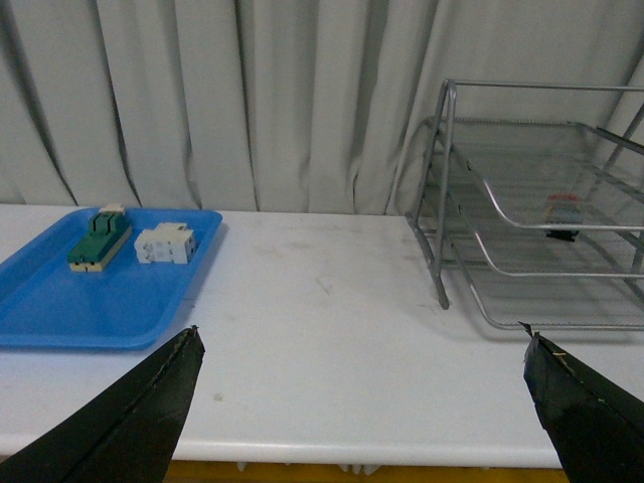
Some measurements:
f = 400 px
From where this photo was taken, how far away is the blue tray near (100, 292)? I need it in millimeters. 531 mm.
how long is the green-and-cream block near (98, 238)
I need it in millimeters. 114 mm.
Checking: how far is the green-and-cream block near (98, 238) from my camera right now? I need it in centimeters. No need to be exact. 58 cm.
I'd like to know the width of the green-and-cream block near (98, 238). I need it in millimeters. 53 mm.
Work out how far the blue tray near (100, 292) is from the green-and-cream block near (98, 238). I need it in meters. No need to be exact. 0.09 m.
